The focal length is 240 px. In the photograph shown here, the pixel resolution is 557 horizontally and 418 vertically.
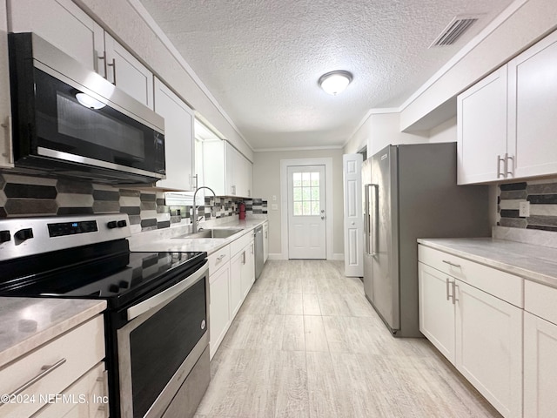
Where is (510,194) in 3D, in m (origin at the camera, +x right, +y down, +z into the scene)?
(1.81, -0.11, 1.87)

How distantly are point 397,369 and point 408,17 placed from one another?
2.38 meters

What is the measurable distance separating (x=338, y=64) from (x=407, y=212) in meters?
1.41

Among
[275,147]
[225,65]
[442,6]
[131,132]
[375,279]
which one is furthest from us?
[275,147]

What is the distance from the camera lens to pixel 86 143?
0.94m

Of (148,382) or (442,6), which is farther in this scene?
(442,6)

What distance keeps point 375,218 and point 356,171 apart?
4.97 ft

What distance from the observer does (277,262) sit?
4855mm

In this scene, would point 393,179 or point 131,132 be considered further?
point 393,179

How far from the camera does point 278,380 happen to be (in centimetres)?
162

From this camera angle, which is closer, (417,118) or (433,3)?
(433,3)

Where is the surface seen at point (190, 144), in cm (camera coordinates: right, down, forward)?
(-77, -56, 209)

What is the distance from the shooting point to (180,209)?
2.46m

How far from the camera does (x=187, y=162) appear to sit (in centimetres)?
202

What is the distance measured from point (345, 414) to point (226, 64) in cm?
260

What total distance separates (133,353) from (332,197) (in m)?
4.50

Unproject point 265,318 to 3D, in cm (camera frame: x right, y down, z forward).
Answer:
(-13, 114, 249)

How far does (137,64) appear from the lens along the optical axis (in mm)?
1428

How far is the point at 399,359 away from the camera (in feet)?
5.99

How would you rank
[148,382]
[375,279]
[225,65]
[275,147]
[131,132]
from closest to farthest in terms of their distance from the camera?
[148,382]
[131,132]
[225,65]
[375,279]
[275,147]

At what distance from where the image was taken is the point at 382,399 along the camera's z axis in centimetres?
145

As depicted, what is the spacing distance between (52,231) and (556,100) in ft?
8.30

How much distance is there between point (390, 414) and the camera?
135cm
